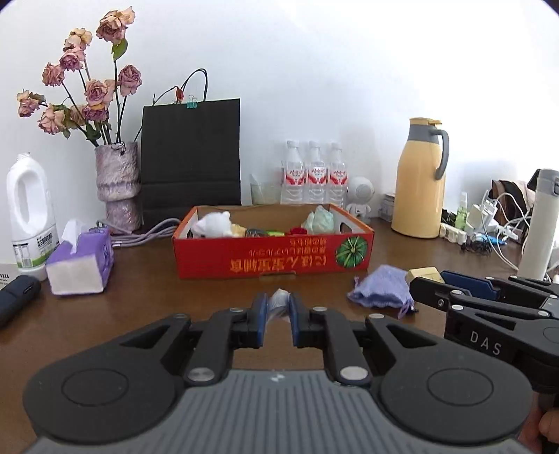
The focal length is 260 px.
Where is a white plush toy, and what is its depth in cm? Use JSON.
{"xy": [214, 224], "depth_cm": 37.5}
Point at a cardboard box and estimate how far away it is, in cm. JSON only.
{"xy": [346, 249], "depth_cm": 41.5}
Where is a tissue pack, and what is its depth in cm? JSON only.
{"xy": [82, 271], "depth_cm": 30.7}
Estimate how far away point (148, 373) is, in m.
0.054
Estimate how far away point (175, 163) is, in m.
0.573
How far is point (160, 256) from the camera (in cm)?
47.8
